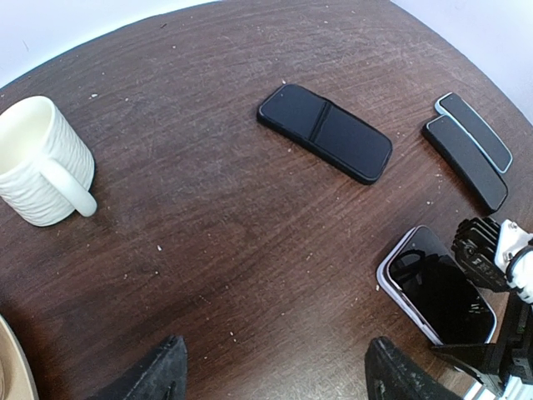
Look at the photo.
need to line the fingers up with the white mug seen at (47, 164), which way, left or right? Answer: left
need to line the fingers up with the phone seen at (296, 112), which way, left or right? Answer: right
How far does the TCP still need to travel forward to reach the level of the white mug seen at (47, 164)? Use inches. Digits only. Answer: 4.0
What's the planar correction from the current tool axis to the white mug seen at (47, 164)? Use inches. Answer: 7.0 left and 1.9 up
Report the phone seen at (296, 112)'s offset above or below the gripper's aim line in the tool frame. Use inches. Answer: 2.4 up
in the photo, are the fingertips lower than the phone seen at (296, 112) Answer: Yes
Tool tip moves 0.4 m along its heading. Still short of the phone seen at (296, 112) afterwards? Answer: No
